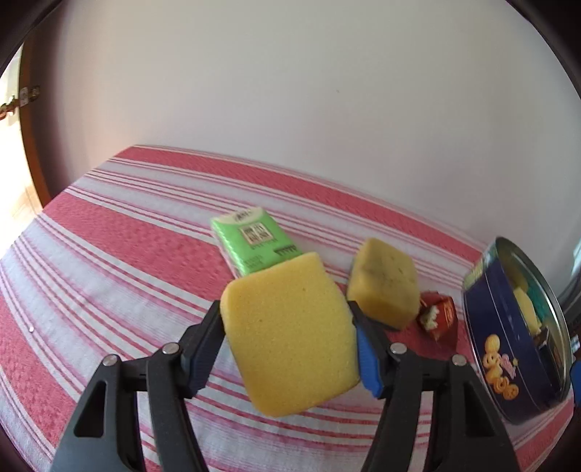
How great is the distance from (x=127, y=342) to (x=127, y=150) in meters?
0.334

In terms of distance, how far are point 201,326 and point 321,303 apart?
5.1 centimetres

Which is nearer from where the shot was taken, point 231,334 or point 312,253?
point 231,334

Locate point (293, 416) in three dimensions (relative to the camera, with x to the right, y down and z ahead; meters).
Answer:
(0.004, 0.087, 0.092)

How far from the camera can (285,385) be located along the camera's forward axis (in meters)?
0.074

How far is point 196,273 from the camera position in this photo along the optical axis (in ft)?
0.481

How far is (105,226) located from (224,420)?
0.188 m

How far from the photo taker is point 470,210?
265 millimetres

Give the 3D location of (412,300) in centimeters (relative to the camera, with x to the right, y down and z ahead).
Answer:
(8.7, 3.5, 13.2)

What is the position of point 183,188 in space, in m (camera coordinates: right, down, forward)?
(-0.110, -0.067, 0.219)

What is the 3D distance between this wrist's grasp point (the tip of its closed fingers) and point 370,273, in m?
0.061

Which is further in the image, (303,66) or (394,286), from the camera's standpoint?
(303,66)

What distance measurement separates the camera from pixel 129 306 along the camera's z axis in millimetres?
115

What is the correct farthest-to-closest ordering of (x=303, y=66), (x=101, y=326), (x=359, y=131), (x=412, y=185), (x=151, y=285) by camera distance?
(x=412, y=185), (x=359, y=131), (x=303, y=66), (x=151, y=285), (x=101, y=326)

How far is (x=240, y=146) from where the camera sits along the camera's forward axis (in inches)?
11.39

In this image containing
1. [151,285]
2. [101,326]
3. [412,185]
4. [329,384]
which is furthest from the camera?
[412,185]

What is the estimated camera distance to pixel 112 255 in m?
0.138

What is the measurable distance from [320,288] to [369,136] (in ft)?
0.780

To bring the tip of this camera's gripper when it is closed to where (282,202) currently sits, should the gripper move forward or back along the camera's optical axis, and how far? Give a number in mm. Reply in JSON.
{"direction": "forward", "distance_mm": 98}

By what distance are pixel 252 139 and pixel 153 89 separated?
19.2 centimetres

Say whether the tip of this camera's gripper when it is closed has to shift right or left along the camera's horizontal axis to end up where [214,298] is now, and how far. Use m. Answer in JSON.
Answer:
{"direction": "left", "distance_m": 0.045}

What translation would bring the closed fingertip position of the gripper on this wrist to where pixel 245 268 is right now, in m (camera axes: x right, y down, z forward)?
(-0.023, -0.023, 0.001)

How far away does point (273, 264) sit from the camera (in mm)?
136

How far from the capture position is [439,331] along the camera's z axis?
120mm

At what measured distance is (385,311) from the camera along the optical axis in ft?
0.430

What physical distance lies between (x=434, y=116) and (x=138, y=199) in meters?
0.362

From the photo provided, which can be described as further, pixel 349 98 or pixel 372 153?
pixel 372 153
